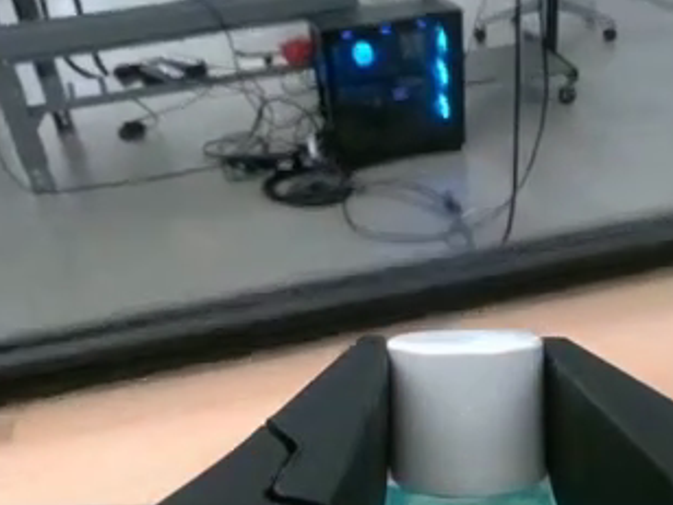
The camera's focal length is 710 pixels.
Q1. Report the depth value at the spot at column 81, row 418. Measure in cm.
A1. 25.8 centimeters

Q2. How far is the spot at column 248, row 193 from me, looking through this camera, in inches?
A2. 91.9 inches

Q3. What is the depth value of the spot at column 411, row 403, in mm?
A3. 93 millimeters

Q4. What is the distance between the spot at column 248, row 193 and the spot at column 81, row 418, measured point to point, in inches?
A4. 82.7 inches

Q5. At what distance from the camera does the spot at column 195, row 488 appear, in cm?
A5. 6.5 centimeters

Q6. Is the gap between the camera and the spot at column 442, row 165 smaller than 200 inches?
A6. yep

